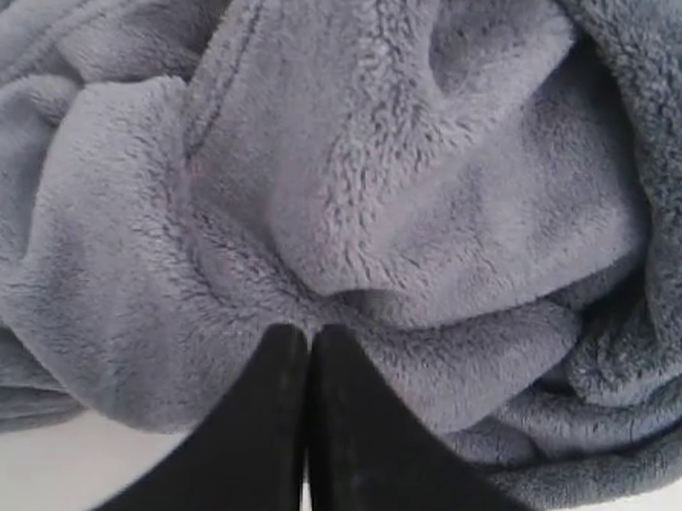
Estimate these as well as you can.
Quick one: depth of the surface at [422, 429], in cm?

around 8.7 cm

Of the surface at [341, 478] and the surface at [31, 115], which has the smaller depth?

the surface at [341, 478]

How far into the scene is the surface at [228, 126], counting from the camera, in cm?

around 20.9 cm

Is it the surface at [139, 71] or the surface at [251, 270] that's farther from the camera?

the surface at [139, 71]

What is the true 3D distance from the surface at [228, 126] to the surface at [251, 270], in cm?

around 4.8 cm

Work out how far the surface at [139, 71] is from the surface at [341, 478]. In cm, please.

around 20.0 cm

